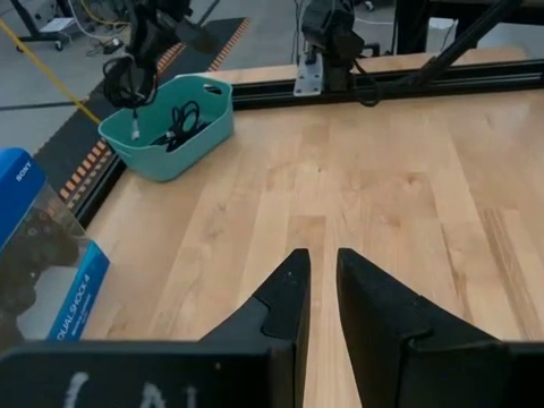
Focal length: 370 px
(1) Please give distance of point 49,101 from the bin located at 169,127.
Solution: 296 centimeters
(2) Estimate the camera's range to the bin located at 169,127.
Solution: 62 centimeters
(3) I want to know how far point 49,101 is from the camera.
Solution: 300 centimeters
(4) Estimate the camera's range to point 102,49.
Solution: 370 centimeters
(5) Which of the two, point 348,381 or point 149,177, is further from the camera?
Solution: Point 149,177
(6) i need the depth for point 35,75
Solution: 347 centimeters
(7) What's the distance to point 137,22 from the camera position?
Solution: 49 centimeters
(8) How far from the camera would you say point 441,179 is?
Solution: 49 centimeters
